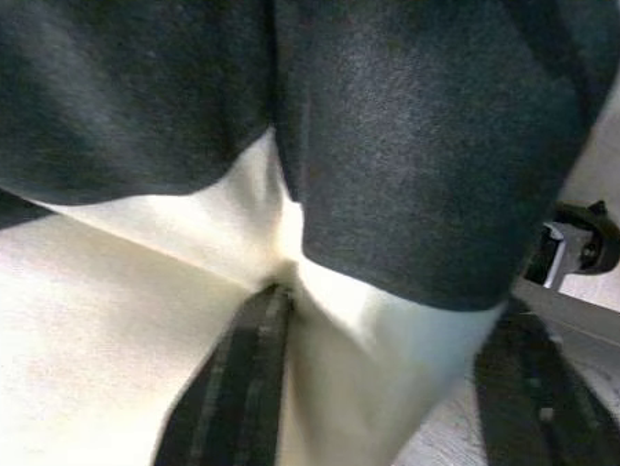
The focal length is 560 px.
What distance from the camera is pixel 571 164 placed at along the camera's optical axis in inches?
2.65

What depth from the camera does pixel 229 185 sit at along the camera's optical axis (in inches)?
3.31

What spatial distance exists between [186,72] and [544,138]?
0.043 metres

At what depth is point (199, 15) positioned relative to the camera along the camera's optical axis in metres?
0.066

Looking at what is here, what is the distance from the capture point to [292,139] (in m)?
0.082

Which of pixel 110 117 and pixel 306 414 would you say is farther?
pixel 306 414

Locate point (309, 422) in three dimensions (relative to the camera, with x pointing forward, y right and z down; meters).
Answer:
(0.097, 0.000, 0.033)

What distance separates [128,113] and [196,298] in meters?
0.040

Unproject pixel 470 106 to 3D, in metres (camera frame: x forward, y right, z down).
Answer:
(0.062, 0.018, -0.014)

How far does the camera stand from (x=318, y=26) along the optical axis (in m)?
0.067

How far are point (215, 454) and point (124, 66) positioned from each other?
0.048 meters

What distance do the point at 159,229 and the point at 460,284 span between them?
0.153 feet

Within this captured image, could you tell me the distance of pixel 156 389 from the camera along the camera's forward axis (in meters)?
0.103

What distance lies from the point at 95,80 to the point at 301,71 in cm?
2.5

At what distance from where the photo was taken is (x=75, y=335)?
99 mm

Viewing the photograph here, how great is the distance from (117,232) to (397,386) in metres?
0.050

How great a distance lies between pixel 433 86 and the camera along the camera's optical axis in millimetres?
62

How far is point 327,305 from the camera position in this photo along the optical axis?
85mm

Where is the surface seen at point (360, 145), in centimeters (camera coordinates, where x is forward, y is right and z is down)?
(7.1, 0.6, -1.1)

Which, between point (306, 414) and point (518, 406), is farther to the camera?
point (306, 414)

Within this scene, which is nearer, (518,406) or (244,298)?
(518,406)
